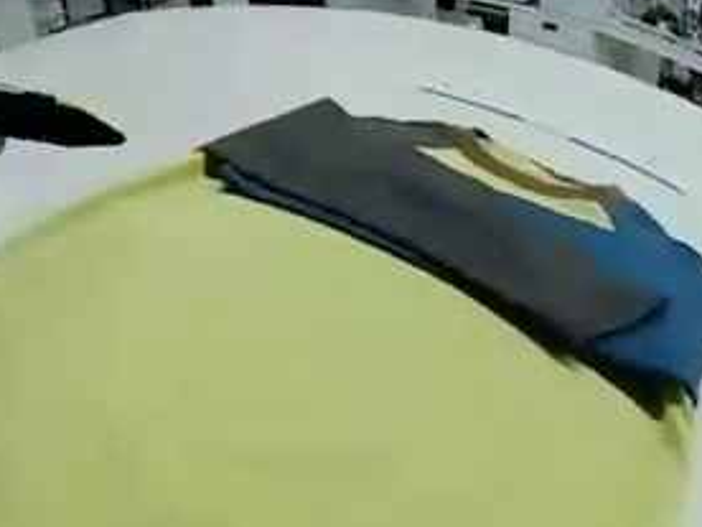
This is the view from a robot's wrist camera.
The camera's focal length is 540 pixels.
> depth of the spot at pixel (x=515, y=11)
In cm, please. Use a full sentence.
Looking through the camera, the spot at pixel (x=515, y=11) is about 217.7 cm away.
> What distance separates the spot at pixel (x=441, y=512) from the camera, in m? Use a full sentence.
From the viewpoint of this photo, the spot at pixel (x=441, y=512) is 0.156 m away.
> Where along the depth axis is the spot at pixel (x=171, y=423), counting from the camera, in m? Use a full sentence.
From the lens, the spot at pixel (x=171, y=423) is about 0.179 m away.
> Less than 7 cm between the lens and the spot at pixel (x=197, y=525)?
No.
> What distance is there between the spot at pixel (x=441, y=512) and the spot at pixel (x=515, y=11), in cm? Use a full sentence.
In the real scene, the spot at pixel (x=441, y=512) and the spot at pixel (x=515, y=11) are separated by 249.0 cm, point to point.
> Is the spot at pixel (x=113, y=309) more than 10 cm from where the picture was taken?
Yes.
